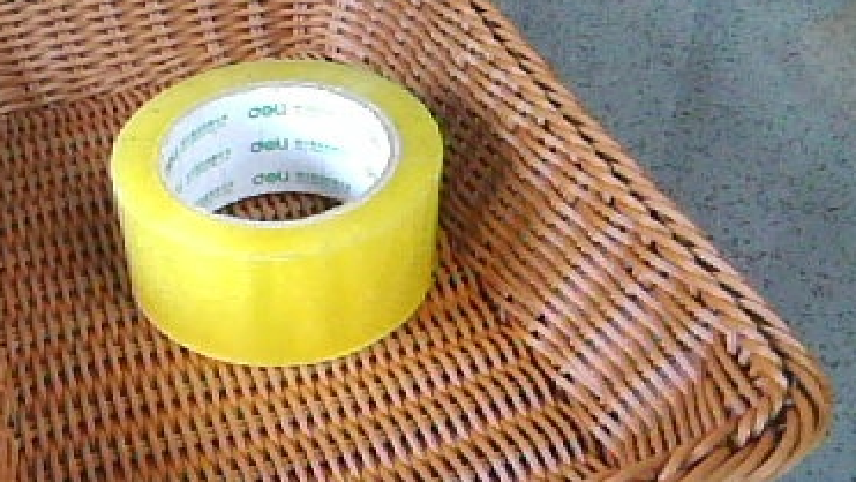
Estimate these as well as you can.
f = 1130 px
- width (the tape located at (312, 287)): 10.2 cm
- the tape located at (312, 287) z distance from camera: 34.7 cm
